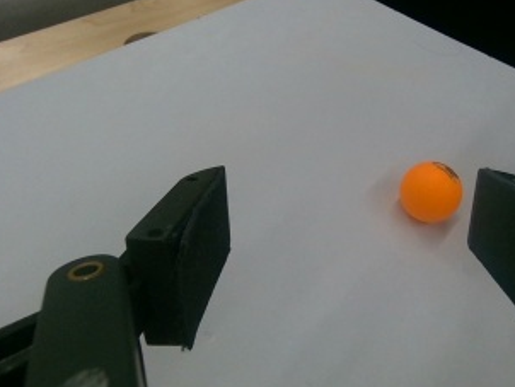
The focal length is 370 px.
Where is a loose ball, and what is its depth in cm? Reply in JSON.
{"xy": [432, 191], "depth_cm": 22.9}
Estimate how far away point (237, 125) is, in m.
0.291
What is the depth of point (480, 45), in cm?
47.6
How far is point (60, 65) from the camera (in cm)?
34.0
